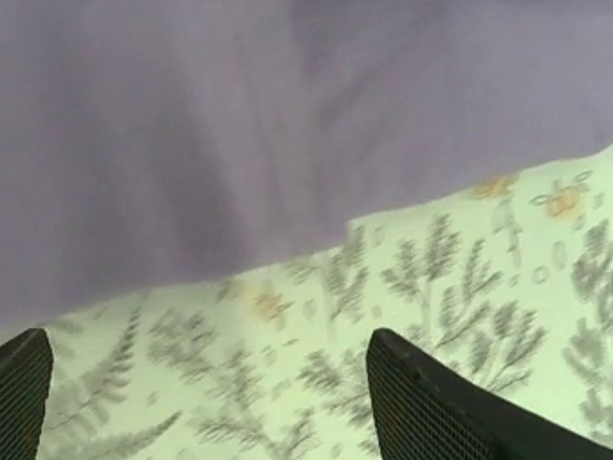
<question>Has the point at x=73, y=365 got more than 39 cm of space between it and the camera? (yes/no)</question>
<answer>No.</answer>
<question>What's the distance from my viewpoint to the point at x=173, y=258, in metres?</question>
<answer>0.246 m.</answer>
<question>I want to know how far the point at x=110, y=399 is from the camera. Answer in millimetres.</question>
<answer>247 mm.</answer>
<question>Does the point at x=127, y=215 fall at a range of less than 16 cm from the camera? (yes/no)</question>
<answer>No.</answer>
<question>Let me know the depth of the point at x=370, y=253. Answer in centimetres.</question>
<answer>27.2 cm.</answer>
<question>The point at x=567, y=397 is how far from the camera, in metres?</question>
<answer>0.316 m.</answer>
